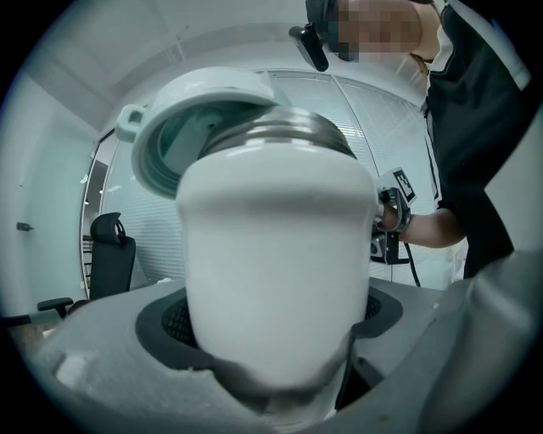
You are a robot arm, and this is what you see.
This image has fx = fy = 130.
The surface at <162, 264> is less than 1100 mm from camera, true? Answer: Yes
Which is farther from the spot the photo was taken from, the surface at <179, 243> or the surface at <333, 108>? Answer: The surface at <333, 108>
The surface at <383, 164> — depth? A rough figure will do. Answer: 674 mm
